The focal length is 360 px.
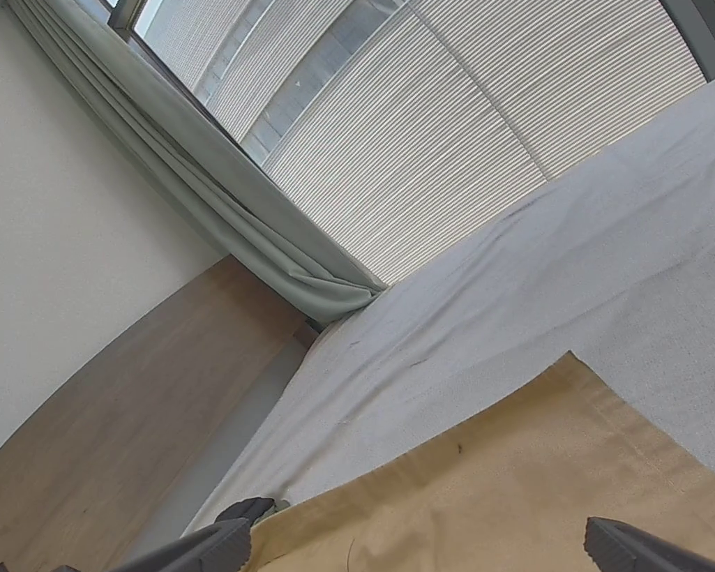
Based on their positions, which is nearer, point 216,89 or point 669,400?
point 669,400

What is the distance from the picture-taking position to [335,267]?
127.8cm

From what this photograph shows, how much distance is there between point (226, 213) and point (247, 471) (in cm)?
84.7

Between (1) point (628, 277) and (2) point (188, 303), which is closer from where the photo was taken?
(1) point (628, 277)

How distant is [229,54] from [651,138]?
4.501ft

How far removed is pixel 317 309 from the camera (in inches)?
51.12

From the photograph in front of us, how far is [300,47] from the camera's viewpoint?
113.8cm

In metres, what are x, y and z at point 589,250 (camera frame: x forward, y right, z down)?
(0.440, 0.317, -0.059)

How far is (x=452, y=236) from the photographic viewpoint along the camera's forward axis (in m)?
1.20

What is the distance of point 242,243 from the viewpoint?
4.140 ft

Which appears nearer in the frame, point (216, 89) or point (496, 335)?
point (496, 335)

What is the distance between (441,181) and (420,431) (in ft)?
2.99

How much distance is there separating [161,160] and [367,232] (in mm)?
794

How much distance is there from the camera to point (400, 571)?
0.745 ft

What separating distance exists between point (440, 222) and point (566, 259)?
2.402ft

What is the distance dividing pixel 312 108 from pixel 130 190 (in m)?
0.74

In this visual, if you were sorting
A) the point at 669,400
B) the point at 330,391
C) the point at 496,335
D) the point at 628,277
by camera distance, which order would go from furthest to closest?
the point at 330,391, the point at 496,335, the point at 628,277, the point at 669,400

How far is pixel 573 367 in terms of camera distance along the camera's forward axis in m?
0.27

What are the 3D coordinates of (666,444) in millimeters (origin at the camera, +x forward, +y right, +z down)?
(157, 189, 93)

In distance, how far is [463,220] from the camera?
1156 mm

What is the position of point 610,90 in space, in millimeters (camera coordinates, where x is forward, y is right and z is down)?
(819, 685, -586)

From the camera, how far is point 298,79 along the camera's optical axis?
46.93 inches

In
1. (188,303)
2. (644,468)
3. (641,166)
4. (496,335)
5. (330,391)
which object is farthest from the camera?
(188,303)
